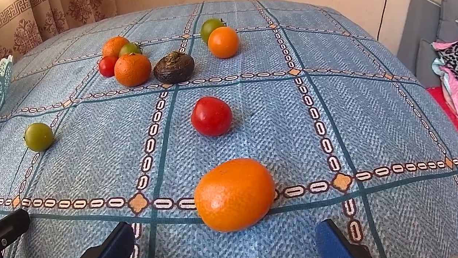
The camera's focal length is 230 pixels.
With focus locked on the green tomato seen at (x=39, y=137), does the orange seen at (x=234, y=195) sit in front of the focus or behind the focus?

In front of the focus

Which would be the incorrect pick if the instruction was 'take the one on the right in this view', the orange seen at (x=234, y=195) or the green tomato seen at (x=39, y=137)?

The green tomato

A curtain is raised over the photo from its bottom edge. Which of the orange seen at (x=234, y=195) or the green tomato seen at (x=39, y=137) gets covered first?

The orange

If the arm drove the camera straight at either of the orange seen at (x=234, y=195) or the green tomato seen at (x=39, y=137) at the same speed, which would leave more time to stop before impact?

The green tomato

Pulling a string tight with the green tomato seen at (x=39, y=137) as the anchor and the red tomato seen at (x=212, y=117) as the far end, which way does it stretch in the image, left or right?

Right

